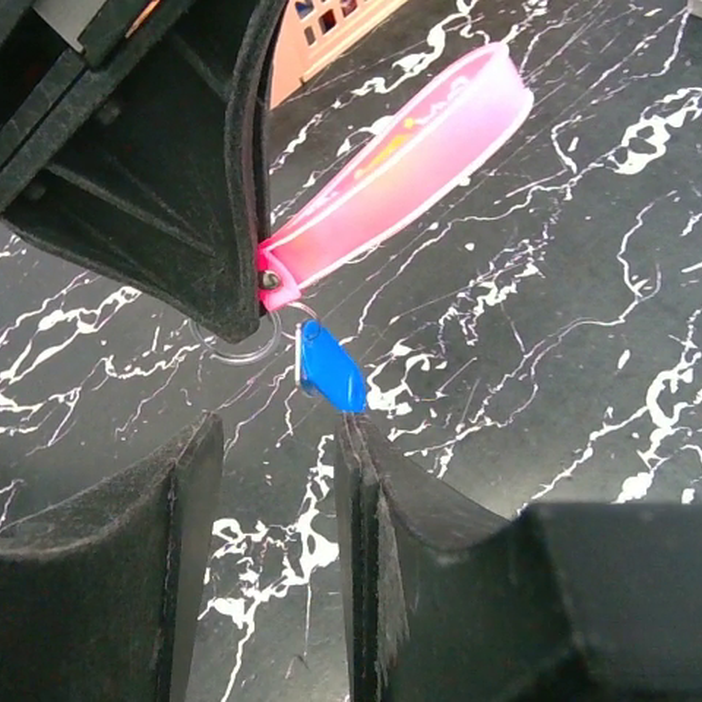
> If the robot shifts sideways to the camera's right, does it go away from or toward the pink strap at (474, 106)?
toward
> If I drag the blue key at (325, 369) straight away from the pink strap at (474, 106), which way does it move in the image, right or left?
left
